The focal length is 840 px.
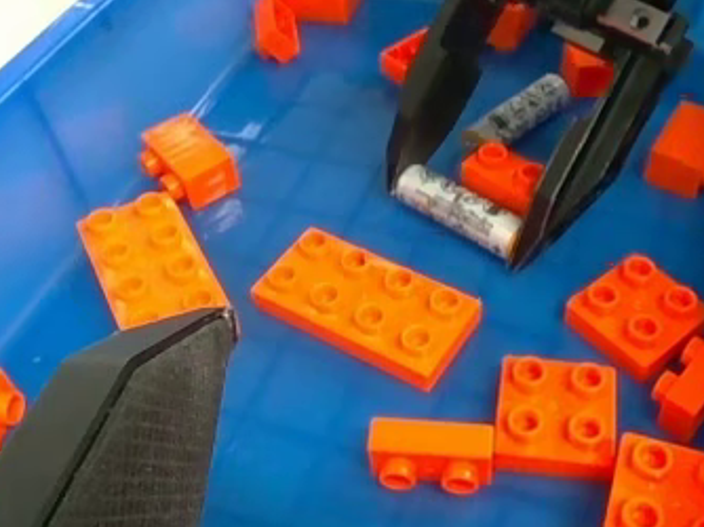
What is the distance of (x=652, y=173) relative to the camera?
0.851ft

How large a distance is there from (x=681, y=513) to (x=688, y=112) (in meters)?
0.144

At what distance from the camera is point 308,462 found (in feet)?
0.683

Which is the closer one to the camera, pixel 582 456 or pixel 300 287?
pixel 582 456

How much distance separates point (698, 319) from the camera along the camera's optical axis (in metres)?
0.214

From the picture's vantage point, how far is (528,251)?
0.234 m

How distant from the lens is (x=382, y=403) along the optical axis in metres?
0.216

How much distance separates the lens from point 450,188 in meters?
0.250

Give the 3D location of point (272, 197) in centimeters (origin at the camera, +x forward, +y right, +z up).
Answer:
(27.3, -2.5, 2.1)

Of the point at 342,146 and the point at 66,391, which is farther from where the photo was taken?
the point at 342,146

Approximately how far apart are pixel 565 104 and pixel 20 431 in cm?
25.0

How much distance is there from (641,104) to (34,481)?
196mm

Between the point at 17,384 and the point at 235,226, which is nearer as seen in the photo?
the point at 17,384

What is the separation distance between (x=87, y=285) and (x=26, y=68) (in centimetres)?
6.3

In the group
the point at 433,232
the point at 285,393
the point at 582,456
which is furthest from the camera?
the point at 433,232

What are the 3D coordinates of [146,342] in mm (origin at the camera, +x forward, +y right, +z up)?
(83, -20, -8)

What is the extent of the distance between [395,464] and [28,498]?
13.8 cm

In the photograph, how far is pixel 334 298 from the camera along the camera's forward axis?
22.7 centimetres

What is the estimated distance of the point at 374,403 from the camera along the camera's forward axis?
0.709 ft

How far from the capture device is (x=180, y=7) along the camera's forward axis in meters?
0.290

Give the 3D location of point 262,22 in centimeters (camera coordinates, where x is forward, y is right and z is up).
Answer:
(32.4, -3.4, 9.2)

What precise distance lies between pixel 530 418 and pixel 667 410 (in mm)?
34

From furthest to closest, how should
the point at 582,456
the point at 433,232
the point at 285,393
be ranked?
the point at 433,232, the point at 285,393, the point at 582,456
